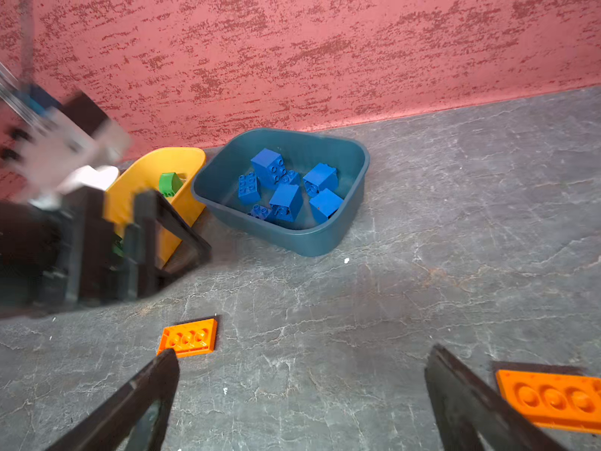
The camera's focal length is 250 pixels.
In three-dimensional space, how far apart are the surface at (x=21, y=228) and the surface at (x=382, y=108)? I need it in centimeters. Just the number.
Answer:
51.1
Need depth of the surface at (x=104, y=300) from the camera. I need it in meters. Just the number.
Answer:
0.143
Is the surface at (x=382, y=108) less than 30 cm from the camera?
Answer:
no
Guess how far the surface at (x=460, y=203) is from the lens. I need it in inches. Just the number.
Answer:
12.6
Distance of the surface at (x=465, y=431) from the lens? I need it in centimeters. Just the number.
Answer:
7.9
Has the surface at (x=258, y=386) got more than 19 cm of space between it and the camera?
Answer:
yes
